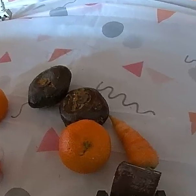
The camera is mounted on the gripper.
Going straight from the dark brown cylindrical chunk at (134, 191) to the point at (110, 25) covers 23.6 cm.
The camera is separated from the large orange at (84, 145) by 12.9 cm.
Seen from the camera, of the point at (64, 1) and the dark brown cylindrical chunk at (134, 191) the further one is the point at (64, 1).
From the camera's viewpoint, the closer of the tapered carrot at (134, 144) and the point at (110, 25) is the tapered carrot at (134, 144).
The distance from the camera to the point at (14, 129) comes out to 18.2 cm.
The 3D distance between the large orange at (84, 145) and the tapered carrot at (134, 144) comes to 3.9 cm.
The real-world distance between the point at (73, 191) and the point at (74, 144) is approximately 3.9 cm.
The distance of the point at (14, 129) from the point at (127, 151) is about 11.2 cm.
